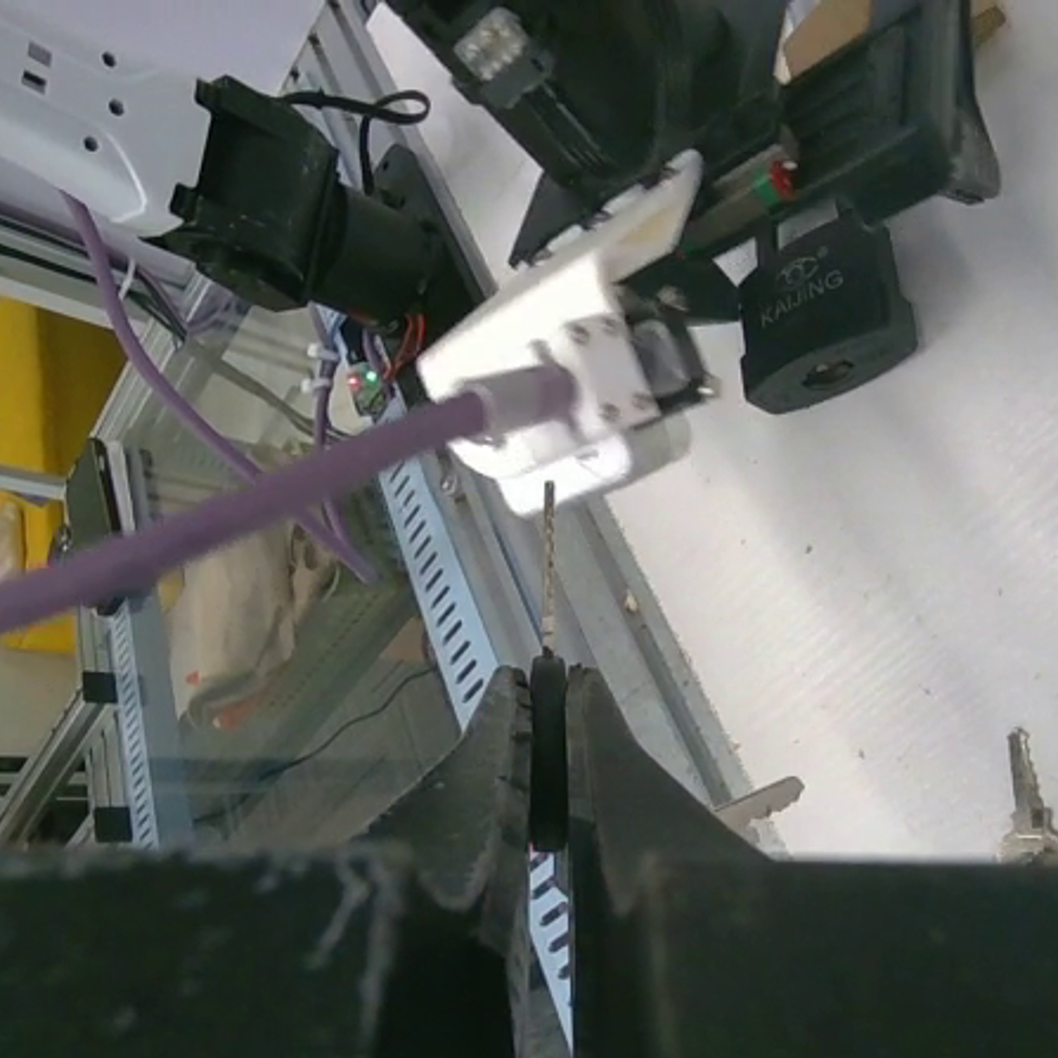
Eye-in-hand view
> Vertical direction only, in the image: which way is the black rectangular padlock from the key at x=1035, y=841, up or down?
Up
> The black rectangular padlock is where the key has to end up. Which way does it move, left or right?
Left
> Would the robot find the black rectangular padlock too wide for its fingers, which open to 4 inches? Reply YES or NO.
NO
